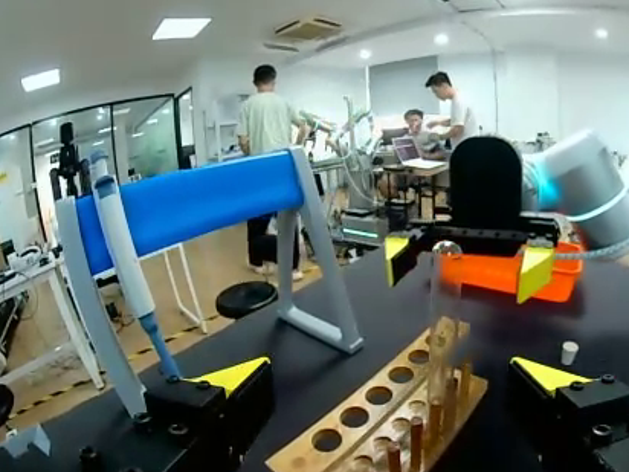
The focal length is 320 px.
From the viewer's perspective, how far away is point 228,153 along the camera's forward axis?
4566mm

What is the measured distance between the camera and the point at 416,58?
516.1 centimetres

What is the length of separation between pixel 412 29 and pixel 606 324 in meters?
4.450

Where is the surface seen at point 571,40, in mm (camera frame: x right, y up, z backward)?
(3360, 2867, -2830)

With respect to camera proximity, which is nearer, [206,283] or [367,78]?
[206,283]

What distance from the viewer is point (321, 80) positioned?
17.990ft

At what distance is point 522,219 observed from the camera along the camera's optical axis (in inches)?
9.38

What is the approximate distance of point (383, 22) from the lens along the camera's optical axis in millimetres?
3583

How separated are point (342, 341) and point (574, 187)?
363mm

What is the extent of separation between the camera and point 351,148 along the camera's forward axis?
119.58 inches

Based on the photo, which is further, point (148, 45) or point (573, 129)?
point (573, 129)

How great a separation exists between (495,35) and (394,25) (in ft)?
4.823

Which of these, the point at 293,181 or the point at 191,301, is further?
the point at 191,301

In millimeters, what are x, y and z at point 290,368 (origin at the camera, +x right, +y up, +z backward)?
(-37, -175, -408)

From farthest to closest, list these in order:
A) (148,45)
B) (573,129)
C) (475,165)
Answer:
(573,129)
(148,45)
(475,165)

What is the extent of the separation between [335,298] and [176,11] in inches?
140.44

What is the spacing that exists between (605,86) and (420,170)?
3.786 meters

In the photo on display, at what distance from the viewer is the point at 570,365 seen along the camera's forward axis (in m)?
0.291

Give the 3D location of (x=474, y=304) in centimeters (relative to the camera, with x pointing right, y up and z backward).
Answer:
(26.1, -11.6, -48.2)

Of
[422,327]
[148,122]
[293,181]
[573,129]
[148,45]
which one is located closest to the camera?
[293,181]

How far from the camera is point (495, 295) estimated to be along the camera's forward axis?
1.616 ft

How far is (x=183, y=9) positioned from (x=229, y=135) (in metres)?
2.223

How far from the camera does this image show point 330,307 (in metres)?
0.548
